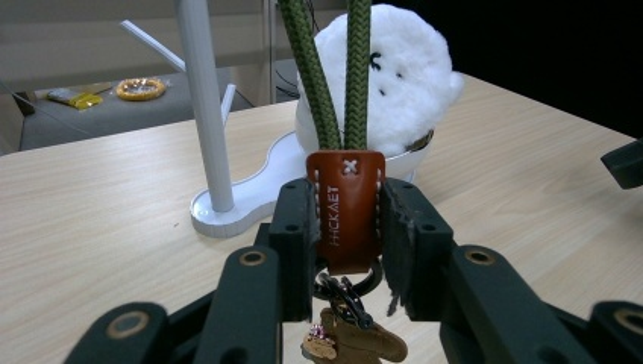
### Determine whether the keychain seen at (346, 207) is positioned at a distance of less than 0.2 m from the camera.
yes

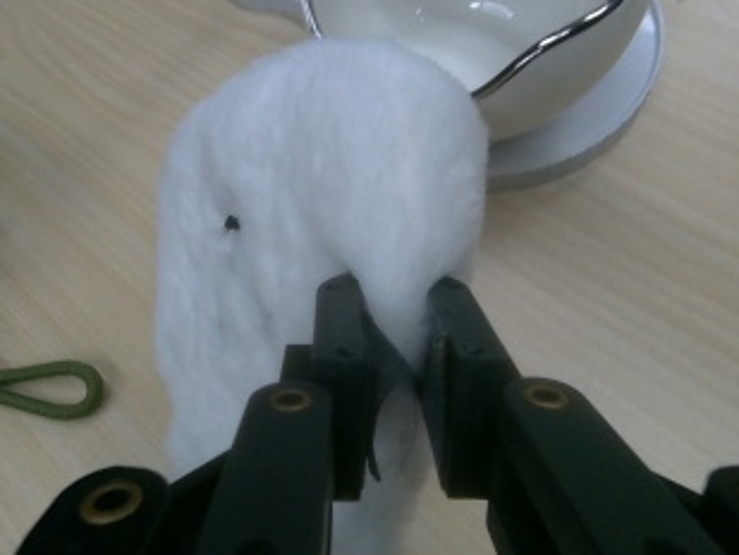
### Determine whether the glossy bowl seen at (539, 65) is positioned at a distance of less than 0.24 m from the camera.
yes

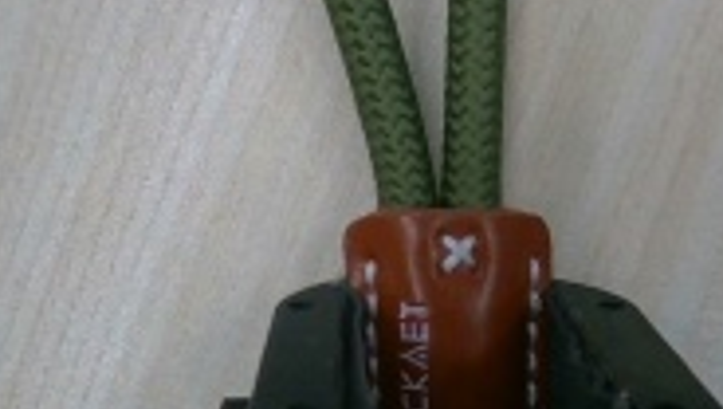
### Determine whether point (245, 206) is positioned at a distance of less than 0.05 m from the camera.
no

